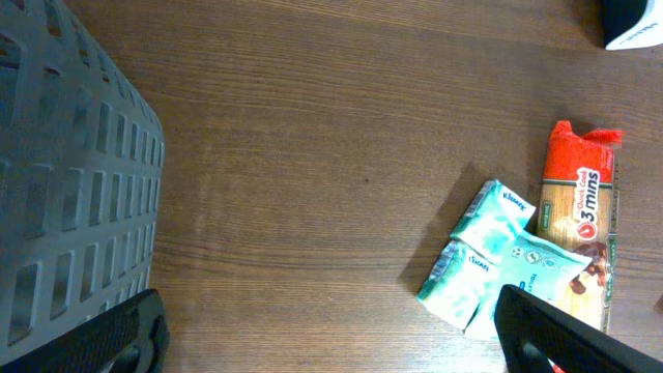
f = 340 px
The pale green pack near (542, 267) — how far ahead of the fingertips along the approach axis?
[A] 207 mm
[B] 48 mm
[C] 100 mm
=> A
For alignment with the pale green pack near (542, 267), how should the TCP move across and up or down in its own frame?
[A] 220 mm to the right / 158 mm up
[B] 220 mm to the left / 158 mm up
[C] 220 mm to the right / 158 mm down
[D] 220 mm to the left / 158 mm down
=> C
